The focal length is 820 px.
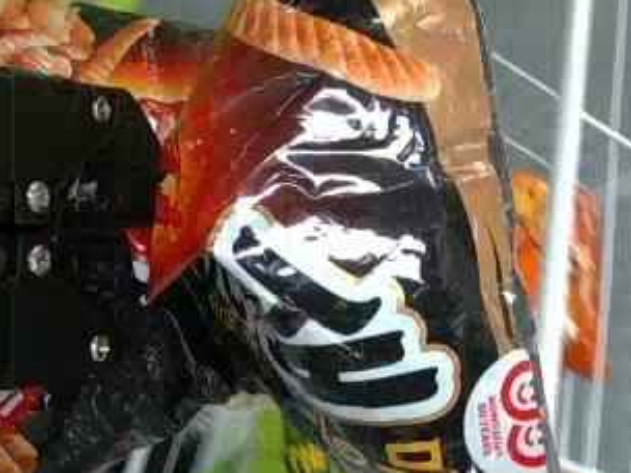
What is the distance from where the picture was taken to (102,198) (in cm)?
15.2

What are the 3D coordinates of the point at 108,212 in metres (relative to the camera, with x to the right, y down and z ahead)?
(-0.036, -0.004, 0.152)

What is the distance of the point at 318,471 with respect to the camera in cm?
49.4

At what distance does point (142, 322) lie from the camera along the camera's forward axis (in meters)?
0.162

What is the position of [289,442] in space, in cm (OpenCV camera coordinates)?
(-1.4, 12.4, 50.0)

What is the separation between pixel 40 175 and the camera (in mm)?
140

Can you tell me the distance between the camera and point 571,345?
0.612 meters

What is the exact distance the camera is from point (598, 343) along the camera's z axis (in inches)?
24.38

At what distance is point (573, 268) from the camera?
1.997ft

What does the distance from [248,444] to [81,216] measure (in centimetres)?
39.1

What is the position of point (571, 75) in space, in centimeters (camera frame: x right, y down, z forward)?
(11.8, -7.5, 36.4)

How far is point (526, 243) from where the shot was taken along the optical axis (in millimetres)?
607

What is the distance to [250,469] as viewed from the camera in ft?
1.661
